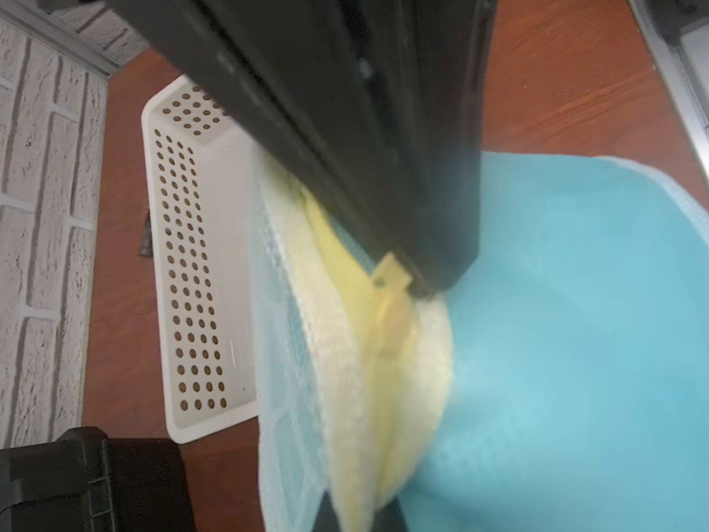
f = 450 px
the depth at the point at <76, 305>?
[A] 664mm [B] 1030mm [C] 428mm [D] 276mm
[A]
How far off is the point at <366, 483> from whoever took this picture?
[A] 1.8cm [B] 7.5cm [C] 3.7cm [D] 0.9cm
[B]
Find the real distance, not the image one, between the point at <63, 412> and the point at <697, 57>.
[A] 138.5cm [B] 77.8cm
[B]
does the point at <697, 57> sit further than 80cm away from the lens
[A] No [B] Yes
[A]
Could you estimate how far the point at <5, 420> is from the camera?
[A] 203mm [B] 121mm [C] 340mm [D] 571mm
[D]
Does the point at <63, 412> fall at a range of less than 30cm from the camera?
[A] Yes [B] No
[B]
